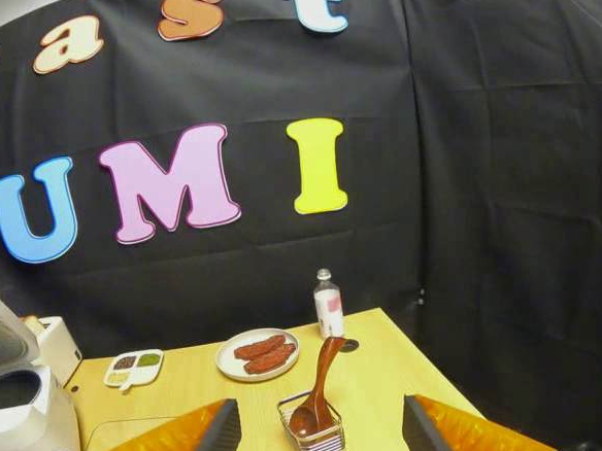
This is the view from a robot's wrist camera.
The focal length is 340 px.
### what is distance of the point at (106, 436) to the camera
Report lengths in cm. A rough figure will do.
Approx. 45 centimeters.

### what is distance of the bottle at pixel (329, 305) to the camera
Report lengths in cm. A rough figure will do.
Approx. 72 centimeters.

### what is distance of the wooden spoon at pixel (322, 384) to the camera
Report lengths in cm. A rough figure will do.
Approx. 43 centimeters.

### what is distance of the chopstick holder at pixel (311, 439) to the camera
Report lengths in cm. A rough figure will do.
Approx. 35 centimeters.

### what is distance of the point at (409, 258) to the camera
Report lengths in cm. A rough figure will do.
Approx. 105 centimeters.

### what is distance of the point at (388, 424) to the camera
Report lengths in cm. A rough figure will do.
Approx. 44 centimeters.

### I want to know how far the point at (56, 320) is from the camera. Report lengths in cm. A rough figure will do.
Approx. 71 centimeters.

